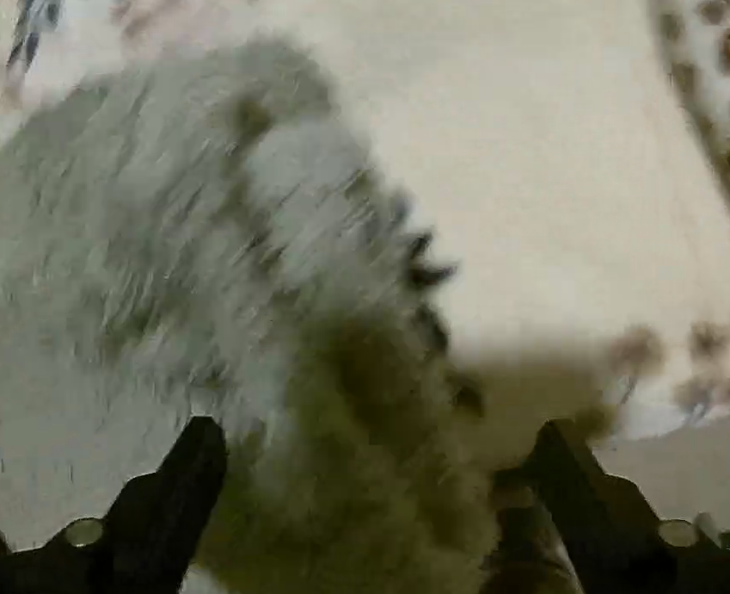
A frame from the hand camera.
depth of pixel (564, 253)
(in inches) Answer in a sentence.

Looking through the camera, pixel (564, 253) is about 7.3 inches away.

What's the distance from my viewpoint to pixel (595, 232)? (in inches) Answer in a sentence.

From the viewpoint of this photo, pixel (595, 232) is 7.1 inches away.

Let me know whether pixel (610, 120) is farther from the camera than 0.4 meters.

nope

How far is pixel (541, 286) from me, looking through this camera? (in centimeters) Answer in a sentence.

Seen from the camera, pixel (541, 286) lies at a depth of 19.2 centimeters.

